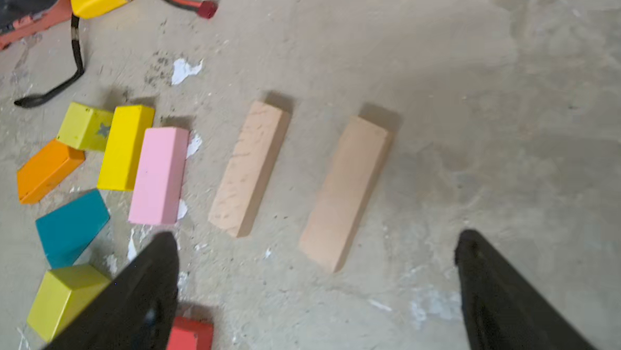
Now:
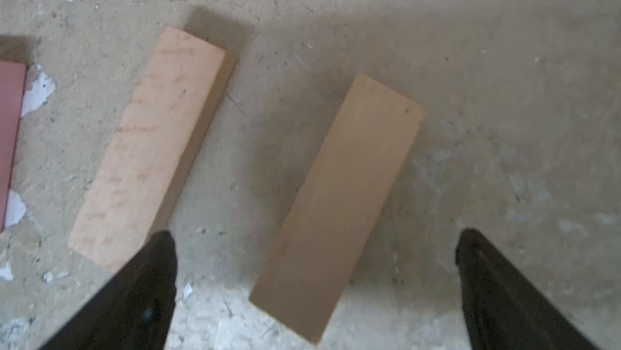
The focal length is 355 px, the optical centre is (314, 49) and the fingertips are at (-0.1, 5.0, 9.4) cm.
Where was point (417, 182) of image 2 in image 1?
[396, 180]
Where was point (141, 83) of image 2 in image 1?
[242, 131]
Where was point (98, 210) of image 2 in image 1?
[222, 199]
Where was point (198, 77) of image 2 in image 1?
[269, 125]
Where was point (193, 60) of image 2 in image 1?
[266, 116]
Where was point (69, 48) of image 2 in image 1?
[209, 119]
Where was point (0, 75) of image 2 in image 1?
[179, 134]
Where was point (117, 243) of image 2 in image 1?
[231, 217]
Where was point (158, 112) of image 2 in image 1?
[250, 145]
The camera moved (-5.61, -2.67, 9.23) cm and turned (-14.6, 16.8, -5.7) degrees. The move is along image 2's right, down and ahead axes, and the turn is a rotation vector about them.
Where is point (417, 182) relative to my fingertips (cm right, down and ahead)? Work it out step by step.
In image 1: (396, 180)
Lens distortion: small
With the camera's turn undone = (396, 180) rotated by (14.6, -16.8, 5.7) degrees = (280, 84)
Disparity in x = 280 - 417 = -137 px
Pixels from centre = 280 - 314 = -34 px
Depth = (focal length * move right - pixels from centre * move ahead) / disparity = (355 * (-5.61) - (-34) * 9.23) / (-137) = (-1991.55 - (-313.82)) / (-137) = -1677.73 / (-137) = 12.2 cm
Right of the camera ~ 3.6 cm
Down from the camera ~ 4.3 cm
Offset = (right, down, depth) - fingertips = (3.6, 4.3, 12.2) - (-0.1, 5.0, 9.4) = (3.7, -0.7, 2.8) cm
Between the fingers? no
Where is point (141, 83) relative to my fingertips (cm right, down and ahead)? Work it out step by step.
In image 1: (242, 131)
Lens distortion: small, but non-square pixels can throw off triangulation
Depth by eye ~ 12.1 cm
Right of the camera = (x - centre x) * depth / focal length = (141 - 314) * 12.1 / 355 = -5.9 cm
Down from the camera = (y - centre y) * depth / focal length = (83 - 49) * 12.1 / 355 = 1.2 cm
Offset = (right, down, depth) - fingertips = (-5.9, 1.2, 12.1) - (-0.1, 5.0, 9.4) = (-5.8, -3.8, 2.7) cm
Between the fingers? no
